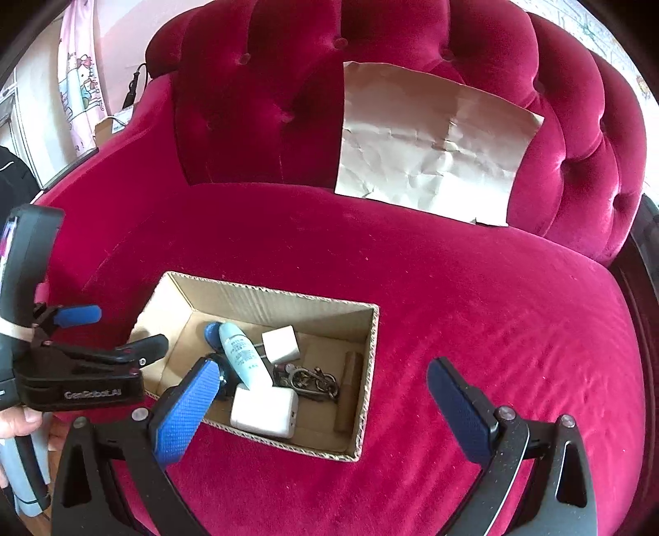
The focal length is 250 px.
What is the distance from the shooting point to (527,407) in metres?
0.191

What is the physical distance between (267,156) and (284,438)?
46.5 cm

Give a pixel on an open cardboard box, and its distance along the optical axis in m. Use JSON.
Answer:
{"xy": [284, 299], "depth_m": 0.212}

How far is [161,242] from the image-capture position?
1.187 feet

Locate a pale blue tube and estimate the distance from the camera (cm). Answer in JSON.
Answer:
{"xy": [243, 357], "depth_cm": 19.8}

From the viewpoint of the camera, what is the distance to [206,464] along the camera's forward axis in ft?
0.577

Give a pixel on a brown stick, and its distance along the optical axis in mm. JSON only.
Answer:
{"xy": [350, 392], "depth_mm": 207}

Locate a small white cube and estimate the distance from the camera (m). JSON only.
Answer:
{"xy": [281, 344], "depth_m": 0.223}

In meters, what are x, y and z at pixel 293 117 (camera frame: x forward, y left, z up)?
(0.379, 0.059, 0.306)

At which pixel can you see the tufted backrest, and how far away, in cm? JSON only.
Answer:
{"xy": [288, 83], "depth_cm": 33.6}

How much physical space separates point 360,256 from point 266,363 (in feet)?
0.578

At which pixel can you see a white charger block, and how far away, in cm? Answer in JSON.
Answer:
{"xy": [264, 410], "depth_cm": 18.4}

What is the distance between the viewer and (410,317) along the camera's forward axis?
266mm

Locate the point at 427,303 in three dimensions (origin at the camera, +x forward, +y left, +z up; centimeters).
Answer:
(27.5, -11.6, -1.7)

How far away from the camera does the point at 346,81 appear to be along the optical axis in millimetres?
280

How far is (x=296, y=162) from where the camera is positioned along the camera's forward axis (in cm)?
43.0

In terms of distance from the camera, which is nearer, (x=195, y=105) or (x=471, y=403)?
(x=471, y=403)

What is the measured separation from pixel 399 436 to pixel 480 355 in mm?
125

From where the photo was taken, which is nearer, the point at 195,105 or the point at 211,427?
the point at 211,427

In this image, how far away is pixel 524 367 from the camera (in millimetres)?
217

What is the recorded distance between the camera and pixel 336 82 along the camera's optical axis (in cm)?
31.5

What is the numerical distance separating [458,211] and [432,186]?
6.0 centimetres

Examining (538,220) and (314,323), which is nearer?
(314,323)
